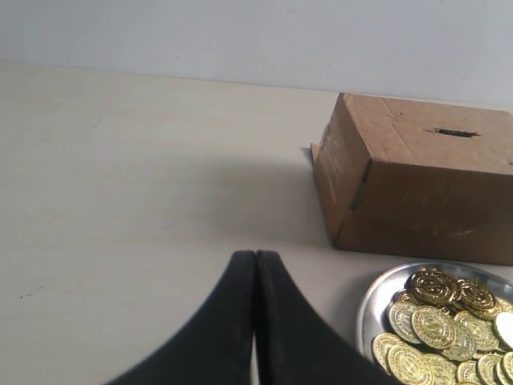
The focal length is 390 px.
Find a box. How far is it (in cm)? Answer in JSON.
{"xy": [414, 176], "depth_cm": 32.7}
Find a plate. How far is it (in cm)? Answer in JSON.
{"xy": [371, 320], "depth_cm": 31.1}
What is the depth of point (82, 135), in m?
0.486
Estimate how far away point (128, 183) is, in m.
0.421
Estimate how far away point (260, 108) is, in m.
0.610
